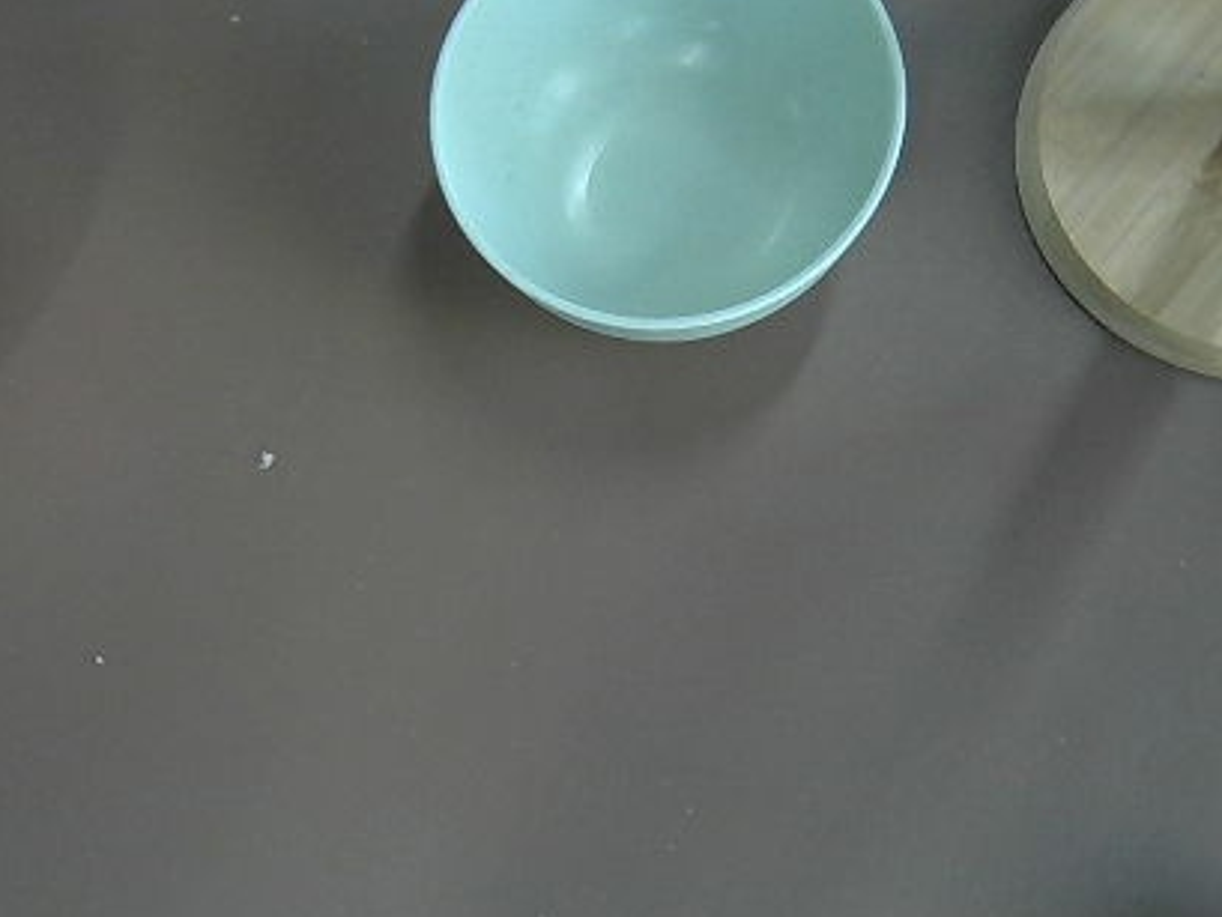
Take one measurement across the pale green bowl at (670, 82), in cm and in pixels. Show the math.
Physical span ≈ 13.3 cm
Opposite edges: (431, 120), (903, 120)
Span in the image = 903 - 431 = 472 px
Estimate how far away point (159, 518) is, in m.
0.44
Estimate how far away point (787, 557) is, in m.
0.42
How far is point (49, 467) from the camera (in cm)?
45.1
